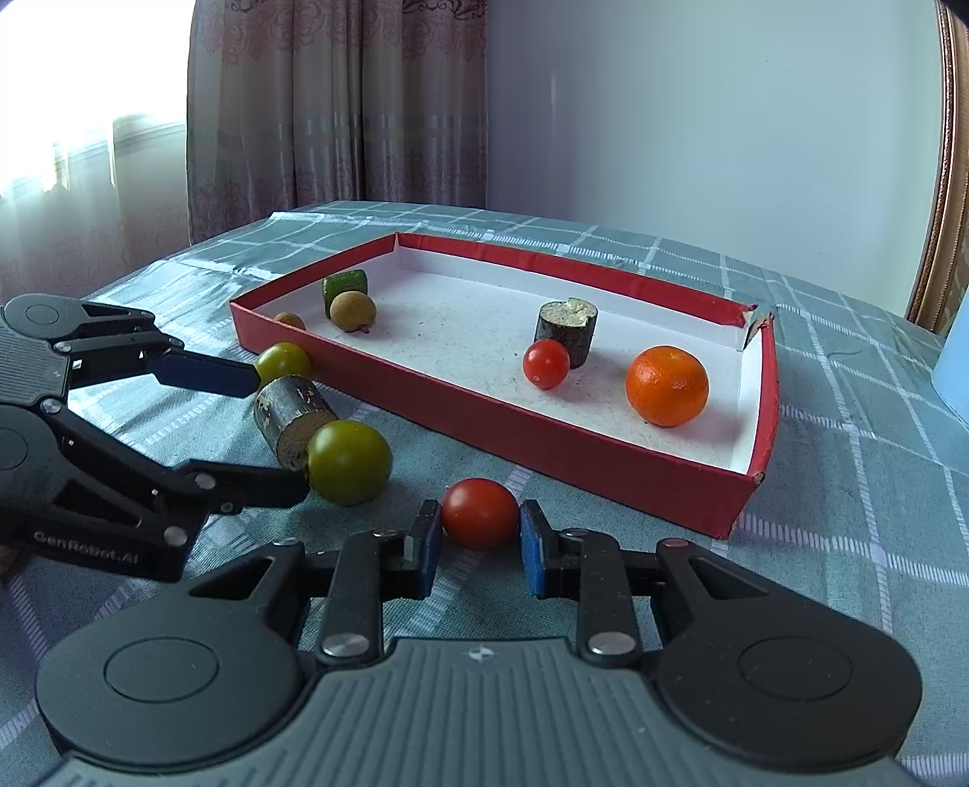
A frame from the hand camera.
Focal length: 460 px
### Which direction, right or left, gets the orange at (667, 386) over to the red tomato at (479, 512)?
left

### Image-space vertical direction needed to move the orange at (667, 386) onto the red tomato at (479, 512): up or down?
down

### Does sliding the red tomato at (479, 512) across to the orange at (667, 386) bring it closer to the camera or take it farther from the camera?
farther

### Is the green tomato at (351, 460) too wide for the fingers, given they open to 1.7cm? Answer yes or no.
yes

